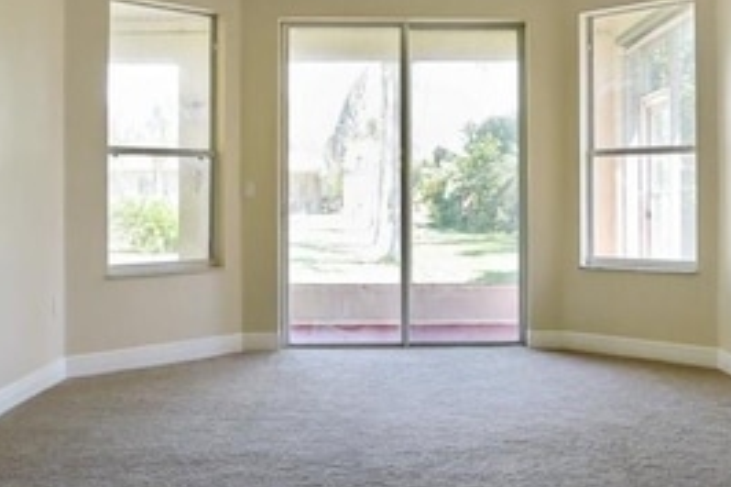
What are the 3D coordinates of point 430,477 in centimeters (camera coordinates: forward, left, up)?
(324, -25, -85)

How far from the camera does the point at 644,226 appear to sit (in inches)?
213

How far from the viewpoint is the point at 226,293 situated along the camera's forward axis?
18.6 feet

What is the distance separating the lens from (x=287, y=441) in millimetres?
3731

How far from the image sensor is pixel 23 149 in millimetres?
4424

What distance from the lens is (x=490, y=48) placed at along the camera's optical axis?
18.7 ft

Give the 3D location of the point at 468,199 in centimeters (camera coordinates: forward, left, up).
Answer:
(577, -71, 31)

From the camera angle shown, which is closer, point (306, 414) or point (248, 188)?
point (306, 414)

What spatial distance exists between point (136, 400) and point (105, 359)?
783 mm

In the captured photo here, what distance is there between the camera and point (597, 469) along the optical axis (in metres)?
3.28

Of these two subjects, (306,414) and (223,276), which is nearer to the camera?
(306,414)

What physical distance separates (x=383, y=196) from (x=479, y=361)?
1.28 m

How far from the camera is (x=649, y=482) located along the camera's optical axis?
3116 mm

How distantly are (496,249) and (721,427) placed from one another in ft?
7.45

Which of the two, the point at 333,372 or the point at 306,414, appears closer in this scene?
the point at 306,414

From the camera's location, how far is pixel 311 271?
585 centimetres

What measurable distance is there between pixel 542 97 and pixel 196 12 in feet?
7.64

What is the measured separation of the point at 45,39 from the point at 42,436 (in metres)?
2.08

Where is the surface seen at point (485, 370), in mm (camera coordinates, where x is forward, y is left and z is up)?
(5070, -710, -726)

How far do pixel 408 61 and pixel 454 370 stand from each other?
2.07 metres

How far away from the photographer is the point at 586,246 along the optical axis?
5610 mm
